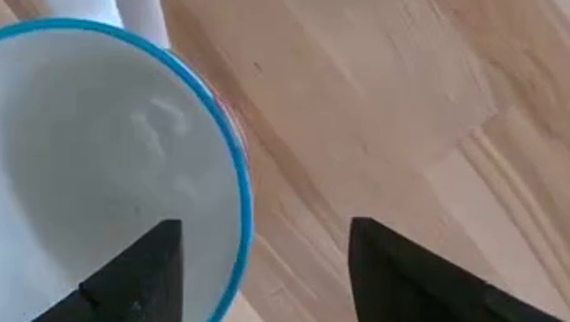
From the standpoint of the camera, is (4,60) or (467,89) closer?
(4,60)

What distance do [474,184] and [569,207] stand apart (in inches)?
1.47

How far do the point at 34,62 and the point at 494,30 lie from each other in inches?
6.68

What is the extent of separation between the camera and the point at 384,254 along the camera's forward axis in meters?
0.091

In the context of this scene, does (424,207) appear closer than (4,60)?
No

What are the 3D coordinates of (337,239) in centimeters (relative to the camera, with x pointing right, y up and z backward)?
(2.1, -3.2, -22.6)

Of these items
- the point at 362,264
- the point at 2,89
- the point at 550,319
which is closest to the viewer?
the point at 550,319

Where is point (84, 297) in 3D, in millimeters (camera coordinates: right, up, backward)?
(-26, -18, -68)

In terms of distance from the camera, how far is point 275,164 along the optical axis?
222 mm

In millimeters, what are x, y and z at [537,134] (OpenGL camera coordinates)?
(96, 10, -222)

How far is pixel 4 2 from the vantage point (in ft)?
0.690

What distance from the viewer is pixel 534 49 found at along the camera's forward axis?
0.712ft

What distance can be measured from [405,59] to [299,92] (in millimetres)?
43

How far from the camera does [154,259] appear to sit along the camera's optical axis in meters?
0.082

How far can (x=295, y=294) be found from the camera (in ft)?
0.752

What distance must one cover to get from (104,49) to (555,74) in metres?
0.175

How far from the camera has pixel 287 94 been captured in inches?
8.58

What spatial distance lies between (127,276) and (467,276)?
5.0 centimetres

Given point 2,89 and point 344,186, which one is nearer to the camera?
point 2,89

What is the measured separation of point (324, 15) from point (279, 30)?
0.018m

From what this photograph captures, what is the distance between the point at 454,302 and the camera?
2.93 inches

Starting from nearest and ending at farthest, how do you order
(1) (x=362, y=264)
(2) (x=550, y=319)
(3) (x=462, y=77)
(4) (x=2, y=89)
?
(2) (x=550, y=319) → (1) (x=362, y=264) → (4) (x=2, y=89) → (3) (x=462, y=77)

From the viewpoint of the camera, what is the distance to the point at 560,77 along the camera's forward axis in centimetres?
21.9
